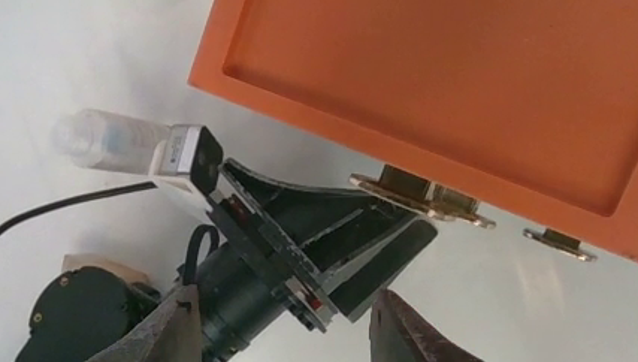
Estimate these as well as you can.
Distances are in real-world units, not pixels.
1. Please compute the straight-line distance between the point at (91, 99) and the point at (348, 199).
Around 29.1 cm
2. How far does the camera sit from the point at (480, 187)?
Around 18.4 cm
3. Measure how far the point at (480, 187) and the point at (625, 54) are from each other.
Around 5.0 cm
4. how far is it the point at (220, 120) to the point at (538, 177)
Around 34.3 cm
5. whats closer to the camera the point at (220, 120) or the point at (348, 199)
The point at (348, 199)
